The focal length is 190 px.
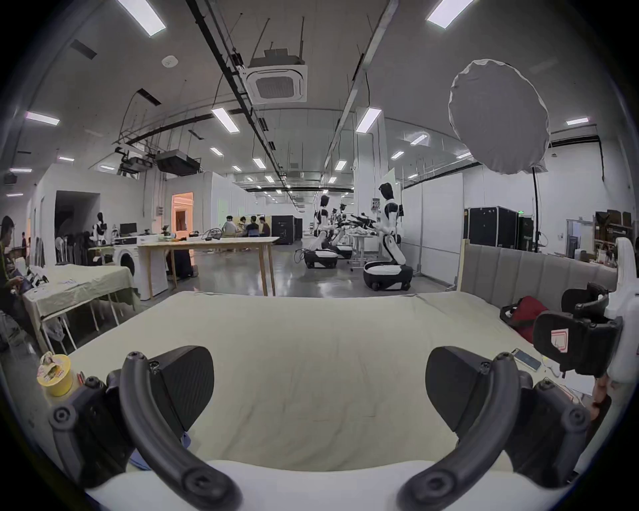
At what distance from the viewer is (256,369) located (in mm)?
481

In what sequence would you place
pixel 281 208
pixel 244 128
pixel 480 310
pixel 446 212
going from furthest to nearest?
pixel 281 208 → pixel 244 128 → pixel 446 212 → pixel 480 310

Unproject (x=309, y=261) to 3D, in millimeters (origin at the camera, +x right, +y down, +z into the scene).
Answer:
(-209, 124, 3928)

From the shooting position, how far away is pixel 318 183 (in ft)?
28.25

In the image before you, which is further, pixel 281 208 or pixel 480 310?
pixel 281 208

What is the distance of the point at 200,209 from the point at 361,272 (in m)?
6.19

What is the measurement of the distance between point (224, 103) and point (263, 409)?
6.25 metres

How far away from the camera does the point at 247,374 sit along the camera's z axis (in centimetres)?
45.4

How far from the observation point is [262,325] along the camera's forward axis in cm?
76.3

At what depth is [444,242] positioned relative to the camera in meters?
2.63

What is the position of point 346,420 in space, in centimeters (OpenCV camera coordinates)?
(6.0, 36.4, 31.2)

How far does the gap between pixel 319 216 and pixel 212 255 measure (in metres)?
4.25

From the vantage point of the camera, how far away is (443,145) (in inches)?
244.89

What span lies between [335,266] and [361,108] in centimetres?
532.3

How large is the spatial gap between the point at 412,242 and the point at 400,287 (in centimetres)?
146.1

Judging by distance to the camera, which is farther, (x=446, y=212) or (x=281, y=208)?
(x=281, y=208)

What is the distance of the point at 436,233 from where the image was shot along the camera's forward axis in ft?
9.32

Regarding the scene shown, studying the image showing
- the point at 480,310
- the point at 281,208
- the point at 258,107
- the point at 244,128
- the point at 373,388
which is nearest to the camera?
the point at 373,388

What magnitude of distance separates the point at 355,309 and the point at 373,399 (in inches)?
23.07

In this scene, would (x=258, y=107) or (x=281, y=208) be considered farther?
(x=281, y=208)

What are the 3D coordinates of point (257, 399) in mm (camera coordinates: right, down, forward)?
(-154, 355, 366)

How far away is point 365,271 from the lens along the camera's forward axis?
105.66 inches

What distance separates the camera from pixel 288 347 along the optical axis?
0.61 m
